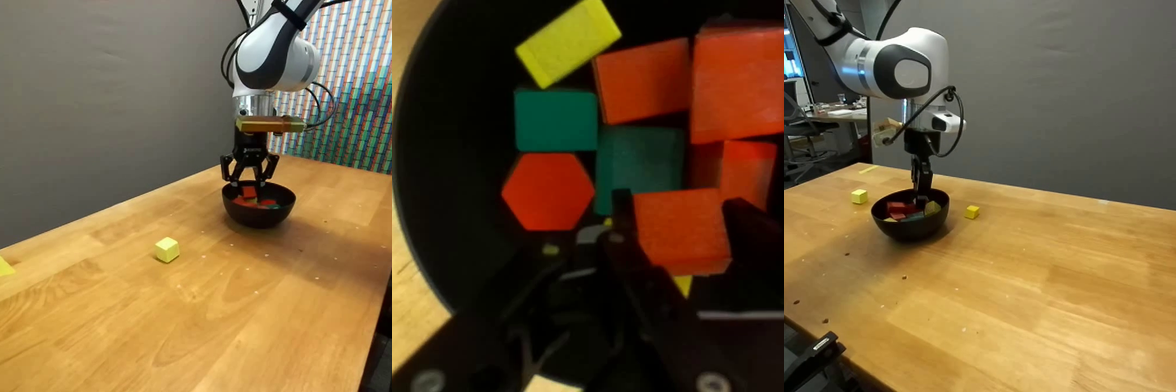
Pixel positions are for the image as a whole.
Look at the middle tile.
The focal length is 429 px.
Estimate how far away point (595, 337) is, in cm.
18.2
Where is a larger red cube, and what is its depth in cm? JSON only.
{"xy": [750, 82], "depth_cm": 15.8}
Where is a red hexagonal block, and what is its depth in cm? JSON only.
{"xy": [548, 193], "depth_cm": 18.0}
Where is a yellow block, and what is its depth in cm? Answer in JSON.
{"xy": [570, 39], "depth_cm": 15.9}
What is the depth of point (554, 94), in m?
0.17
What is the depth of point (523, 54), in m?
0.16
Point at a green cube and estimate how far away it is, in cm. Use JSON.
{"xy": [641, 158], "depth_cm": 18.2}
